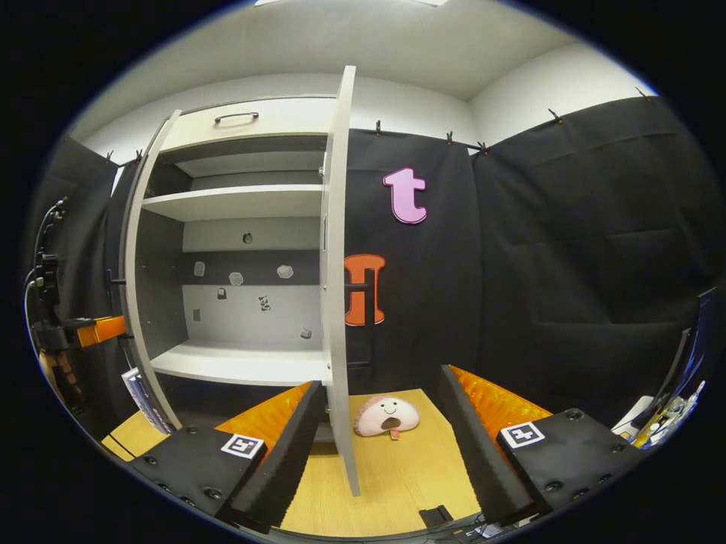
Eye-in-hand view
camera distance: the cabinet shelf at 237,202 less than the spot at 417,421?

yep

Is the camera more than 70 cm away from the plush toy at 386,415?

nope

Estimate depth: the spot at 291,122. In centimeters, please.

28.4

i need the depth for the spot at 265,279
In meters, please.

0.478

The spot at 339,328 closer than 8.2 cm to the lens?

nope

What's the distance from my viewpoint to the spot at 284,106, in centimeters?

28.2

